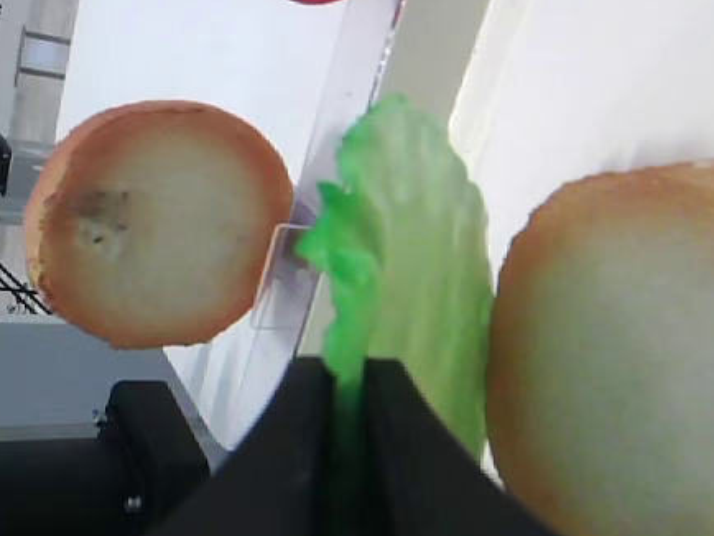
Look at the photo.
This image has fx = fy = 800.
- How do pixel (219, 27) and pixel (88, 290) compare, which is closer to the camera? Tell me briefly.
- It looks like pixel (88, 290) is nearer.
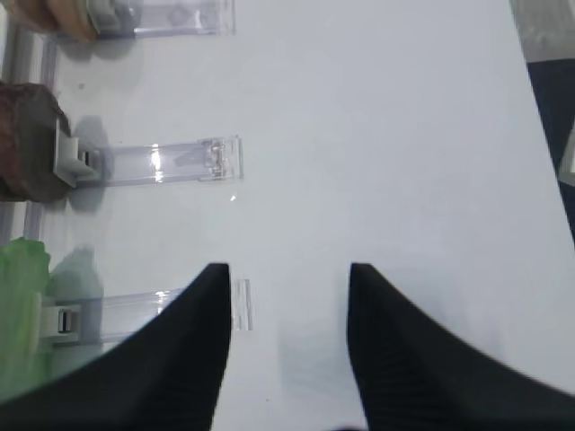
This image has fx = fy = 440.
- How do pixel (68, 384) and the lettuce at (21, 296) compare, which is closer to the camera? Tell me briefly.
- It looks like pixel (68, 384) is nearer.
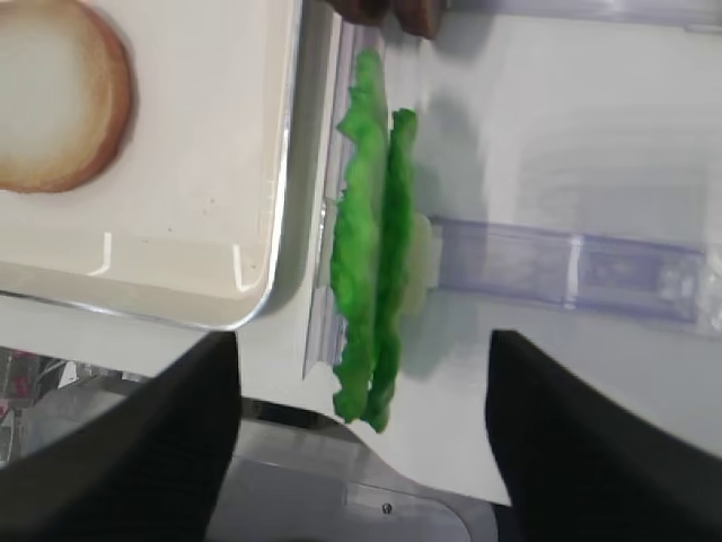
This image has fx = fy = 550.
- How do the lettuce at (372, 243) and pixel (653, 174) compare, which is closer to the camera? Tell me briefly.
- It looks like the lettuce at (372, 243) is nearer.
